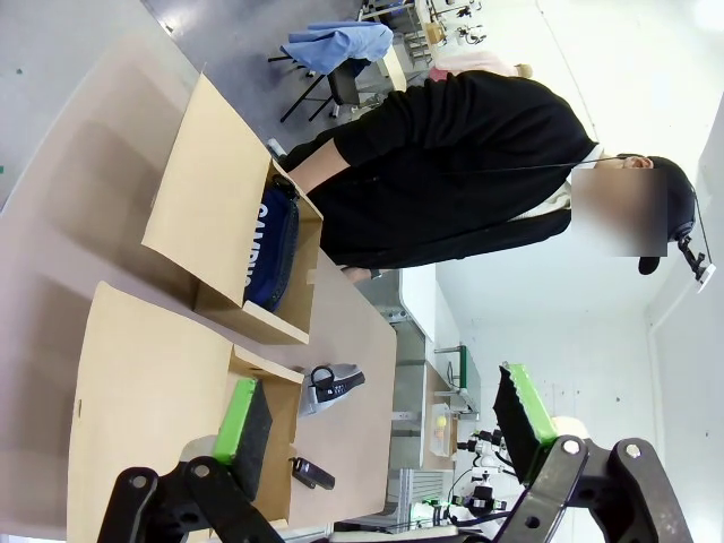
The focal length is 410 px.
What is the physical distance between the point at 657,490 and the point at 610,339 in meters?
3.917

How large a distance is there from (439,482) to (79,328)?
98.13 inches

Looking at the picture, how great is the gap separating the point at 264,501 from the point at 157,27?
6.000 ft

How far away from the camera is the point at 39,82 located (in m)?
0.921

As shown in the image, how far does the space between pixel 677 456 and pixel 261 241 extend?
11.557ft

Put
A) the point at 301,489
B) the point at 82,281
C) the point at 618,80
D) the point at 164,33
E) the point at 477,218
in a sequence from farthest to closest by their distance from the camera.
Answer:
the point at 618,80
the point at 164,33
the point at 477,218
the point at 301,489
the point at 82,281

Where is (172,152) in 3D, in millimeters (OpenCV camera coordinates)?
(-204, -135, 397)

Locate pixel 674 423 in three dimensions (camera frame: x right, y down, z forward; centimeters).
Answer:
(256.0, 119.4, 250.3)

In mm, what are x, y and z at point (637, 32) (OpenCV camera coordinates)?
(2246, -1998, 2357)

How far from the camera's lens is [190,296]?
20.92 inches

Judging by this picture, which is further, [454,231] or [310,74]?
[310,74]

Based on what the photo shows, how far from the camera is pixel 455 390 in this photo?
2.322 m

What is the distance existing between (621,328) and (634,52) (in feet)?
8.007

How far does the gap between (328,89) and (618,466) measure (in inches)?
131.85

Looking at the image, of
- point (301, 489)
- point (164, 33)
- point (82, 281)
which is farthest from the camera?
point (164, 33)

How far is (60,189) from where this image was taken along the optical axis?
1.141 ft

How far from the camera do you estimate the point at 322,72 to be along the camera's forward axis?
222.6 centimetres

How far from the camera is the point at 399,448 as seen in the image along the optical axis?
211.0cm

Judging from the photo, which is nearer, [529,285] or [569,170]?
[569,170]

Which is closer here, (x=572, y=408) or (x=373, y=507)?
(x=373, y=507)

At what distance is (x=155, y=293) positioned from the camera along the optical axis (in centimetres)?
47.4

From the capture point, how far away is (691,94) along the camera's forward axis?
2242 millimetres

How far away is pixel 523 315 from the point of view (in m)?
3.698
